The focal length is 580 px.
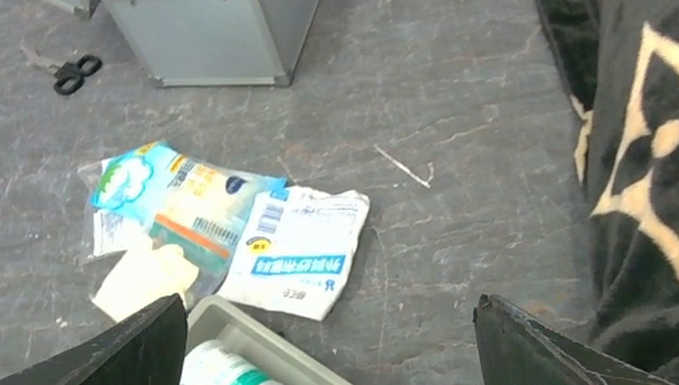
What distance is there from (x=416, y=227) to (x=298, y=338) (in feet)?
0.41

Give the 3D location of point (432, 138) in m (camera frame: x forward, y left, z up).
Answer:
(0.509, -0.081, 0.046)

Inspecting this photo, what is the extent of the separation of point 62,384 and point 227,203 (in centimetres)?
41.0

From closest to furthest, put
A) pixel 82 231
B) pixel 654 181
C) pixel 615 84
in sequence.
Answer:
pixel 654 181, pixel 615 84, pixel 82 231

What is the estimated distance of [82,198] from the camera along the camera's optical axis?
553 mm

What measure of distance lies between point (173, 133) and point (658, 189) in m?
0.44

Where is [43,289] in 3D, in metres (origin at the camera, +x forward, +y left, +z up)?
(0.496, 0.259, -0.085)

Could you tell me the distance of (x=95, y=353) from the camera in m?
0.10

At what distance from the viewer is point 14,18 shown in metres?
0.79

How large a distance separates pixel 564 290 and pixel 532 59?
239mm

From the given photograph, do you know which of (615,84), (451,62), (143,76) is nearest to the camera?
(615,84)

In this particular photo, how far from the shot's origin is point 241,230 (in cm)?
47.1

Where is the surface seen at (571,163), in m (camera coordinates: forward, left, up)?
(0.465, -0.185, 0.022)

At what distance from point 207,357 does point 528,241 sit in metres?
0.25

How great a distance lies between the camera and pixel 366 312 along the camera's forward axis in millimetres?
421

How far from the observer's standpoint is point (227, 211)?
485mm

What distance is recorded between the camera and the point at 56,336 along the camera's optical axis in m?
0.46

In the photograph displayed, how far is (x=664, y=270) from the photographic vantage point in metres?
0.26

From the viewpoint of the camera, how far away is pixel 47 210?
1.820ft

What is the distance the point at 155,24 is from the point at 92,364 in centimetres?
51.7

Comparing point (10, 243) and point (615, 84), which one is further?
point (10, 243)

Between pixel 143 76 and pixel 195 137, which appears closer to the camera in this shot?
pixel 195 137

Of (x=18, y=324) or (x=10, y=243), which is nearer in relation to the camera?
(x=18, y=324)
